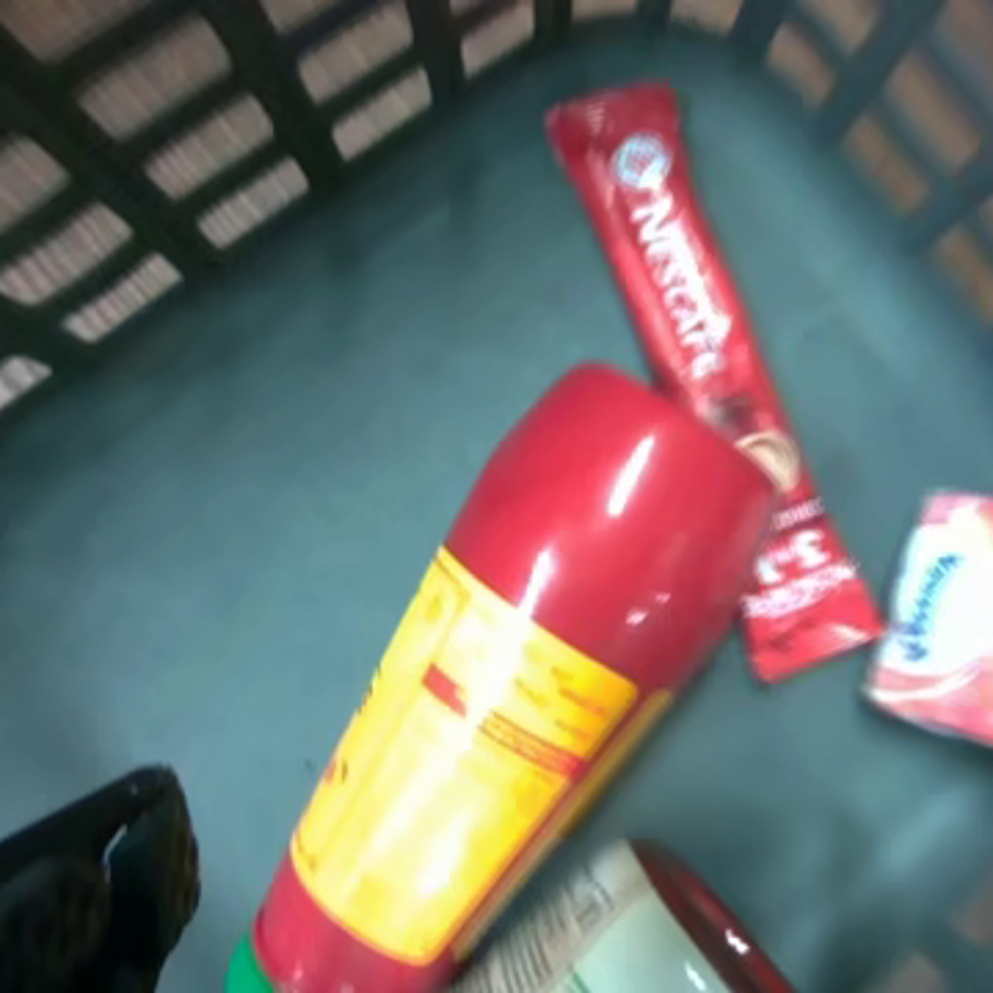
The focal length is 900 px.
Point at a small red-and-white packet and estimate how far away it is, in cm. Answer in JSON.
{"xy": [610, 128], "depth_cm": 22.6}
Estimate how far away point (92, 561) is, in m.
0.215
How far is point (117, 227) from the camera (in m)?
0.176
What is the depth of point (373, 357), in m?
0.227
